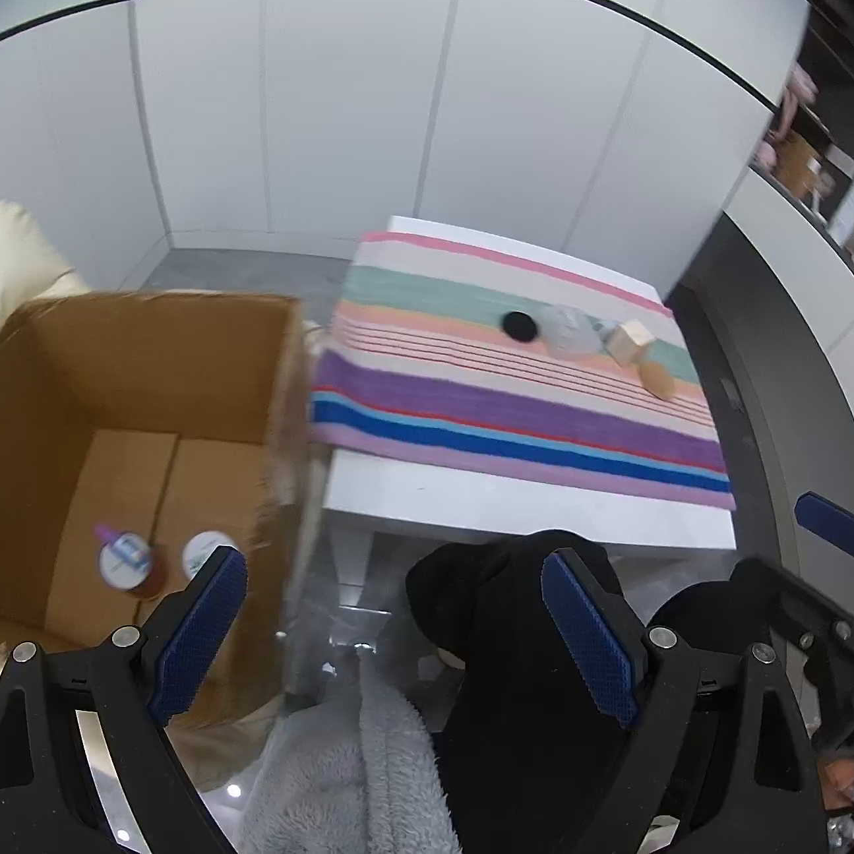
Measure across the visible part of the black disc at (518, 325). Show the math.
Real size ≈ 5.7 cm
Opposite edges: (503, 314), (536, 339)
Size in pixels = sqrt((536 - 503)^2 + (339 - 314)^2) = 41 px
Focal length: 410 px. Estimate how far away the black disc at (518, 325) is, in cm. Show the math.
Depth = focal length * real size / size in pixels = 410 * 5.7 / 41 = 57.0 cm
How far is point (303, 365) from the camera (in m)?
0.291
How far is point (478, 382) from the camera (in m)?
0.473
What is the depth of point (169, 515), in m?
0.385
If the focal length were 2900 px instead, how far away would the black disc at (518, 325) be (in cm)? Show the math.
Depth = focal length * real size / size in pixels = 2900 * 5.7 / 41 = 403.2 cm
